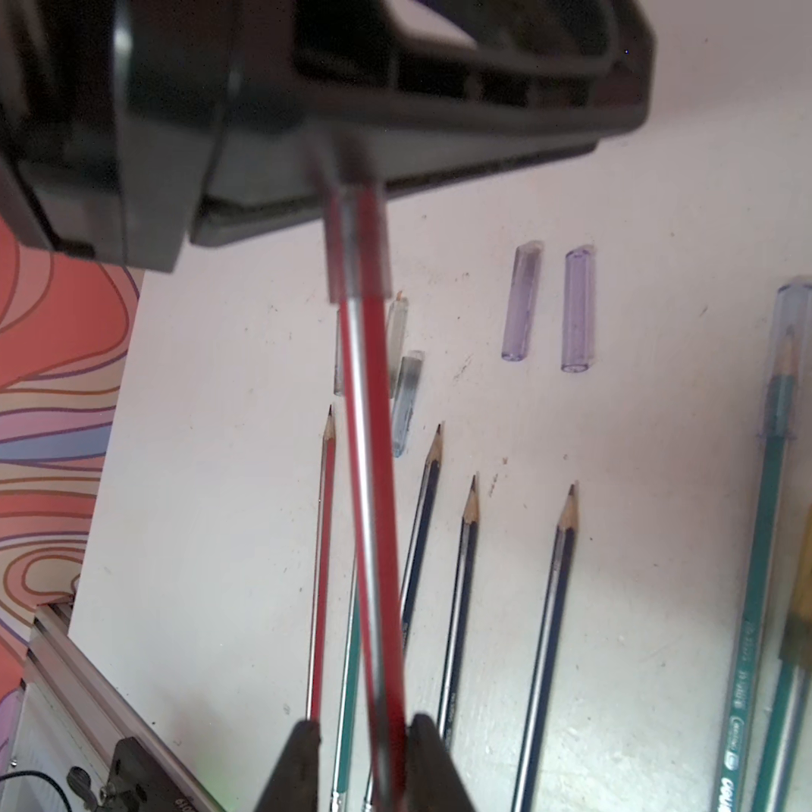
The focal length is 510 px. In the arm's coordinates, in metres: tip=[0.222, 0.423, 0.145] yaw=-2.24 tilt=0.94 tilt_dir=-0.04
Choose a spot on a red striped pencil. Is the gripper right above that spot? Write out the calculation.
Red striped pencil: at (371, 488)
Spot straight below the gripper: (370, 744)
Error right in the picture ≈ 0.015 m
Error up in the picture ≈ 0.040 m
Picture right, in the arm's axes = (cos(yaw), sin(yaw)) = (cos(-2.24), sin(-2.24)) = (-0.620, -0.784)
Picture up, in the arm's axes = (-sin(yaw), cos(yaw)) = (0.784, -0.620)
Move = error right · picture right + error up · picture up = 0.015 · (-0.620, -0.784) + 0.040 · (0.784, -0.620) = (0.022, -0.037) m
New position = tip + move = (0.222, 0.423) + (0.022, -0.037) = (0.244, 0.386) m
Length of the move = √(0.022² + (-0.037)²) = 0.043 m
Lined up (within 0.02 m)? 0.043 ≥ 0.02, so no
